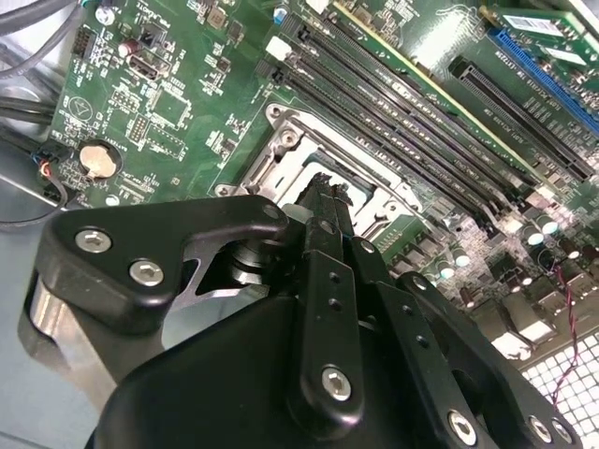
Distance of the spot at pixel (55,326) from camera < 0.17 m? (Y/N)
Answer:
Y
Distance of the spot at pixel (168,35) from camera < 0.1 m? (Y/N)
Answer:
N
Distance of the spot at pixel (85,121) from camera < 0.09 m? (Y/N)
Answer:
N
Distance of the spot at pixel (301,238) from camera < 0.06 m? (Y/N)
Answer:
N
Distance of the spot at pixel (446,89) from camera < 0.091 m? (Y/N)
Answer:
N
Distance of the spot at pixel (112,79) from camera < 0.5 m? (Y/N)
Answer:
Y
